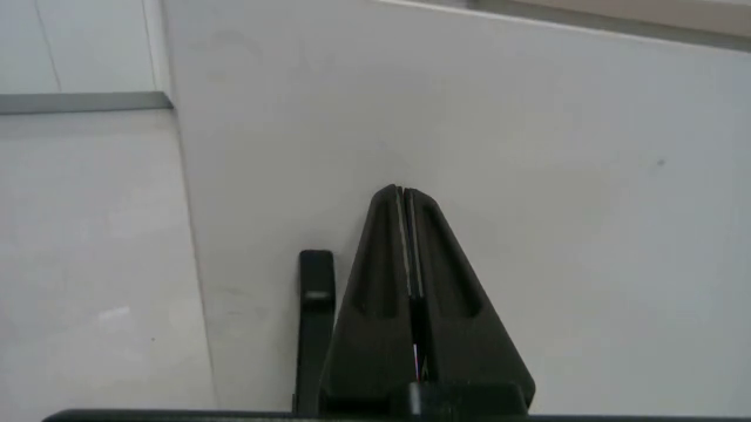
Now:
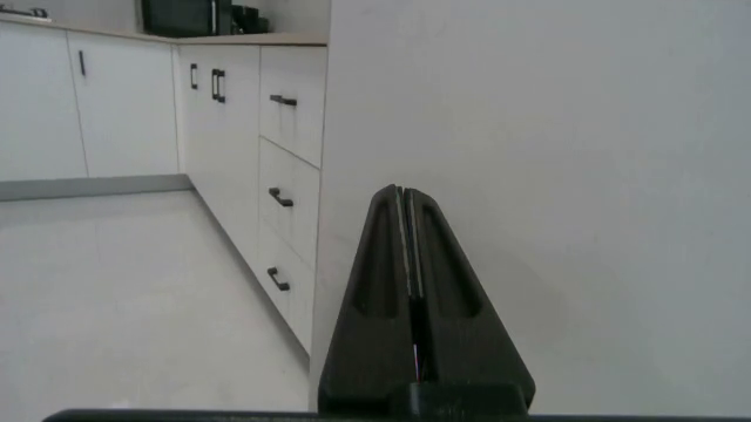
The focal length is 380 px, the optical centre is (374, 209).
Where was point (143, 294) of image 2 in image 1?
[134, 207]
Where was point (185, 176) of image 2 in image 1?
[163, 94]
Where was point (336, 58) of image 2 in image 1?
out of view
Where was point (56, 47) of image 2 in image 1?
out of view
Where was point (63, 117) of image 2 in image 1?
[24, 25]
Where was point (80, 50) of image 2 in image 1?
out of view
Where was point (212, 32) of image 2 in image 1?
out of view
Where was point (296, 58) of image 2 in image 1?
out of view
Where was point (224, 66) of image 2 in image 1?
out of view
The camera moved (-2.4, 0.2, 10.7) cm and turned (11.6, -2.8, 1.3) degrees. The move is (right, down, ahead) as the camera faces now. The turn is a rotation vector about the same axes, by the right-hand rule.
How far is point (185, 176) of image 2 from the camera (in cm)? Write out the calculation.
In image 1: (163, 94)
Lens distortion: small
Corrected for the turn = (163, 94) rotated by (-11.6, 2.8, -1.3) degrees = (192, 180)
Disparity in x = 192 − 185 = 7 px, too small to triangulate
Depth by eye ≈ 208.0 cm
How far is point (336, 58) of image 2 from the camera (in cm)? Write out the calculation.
In image 1: out of view, so can't triangulate
Depth by eye ≈ 59.6 cm
